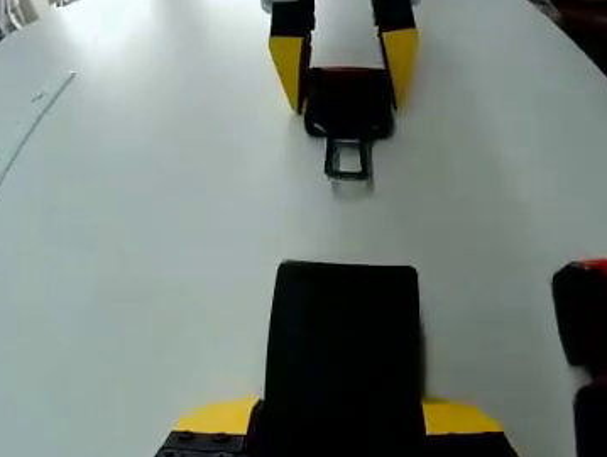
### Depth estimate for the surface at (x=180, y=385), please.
It's 14cm away.

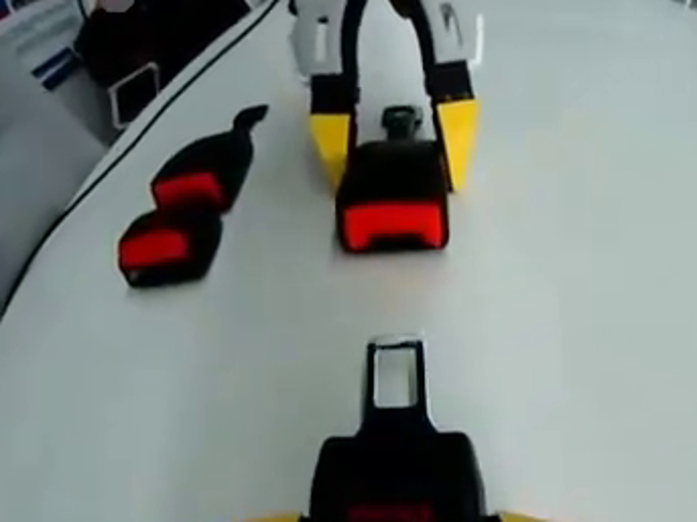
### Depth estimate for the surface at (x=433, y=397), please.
It's 15cm away.

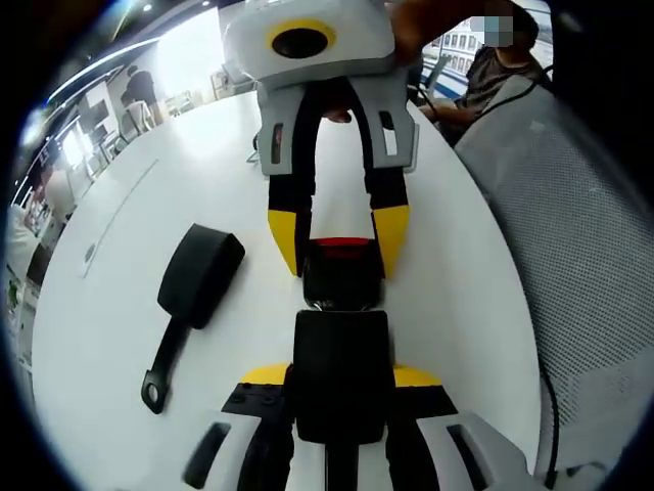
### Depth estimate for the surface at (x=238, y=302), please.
It's 15cm away.

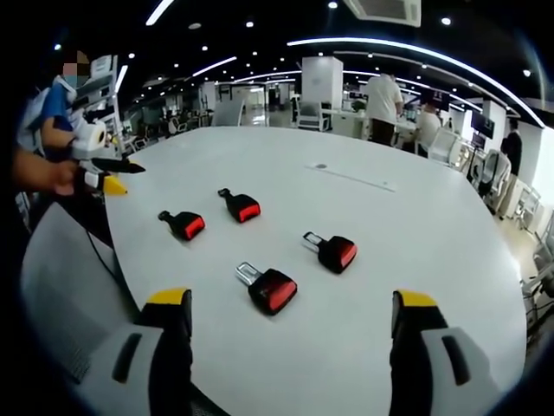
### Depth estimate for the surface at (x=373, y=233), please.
It's 32cm away.

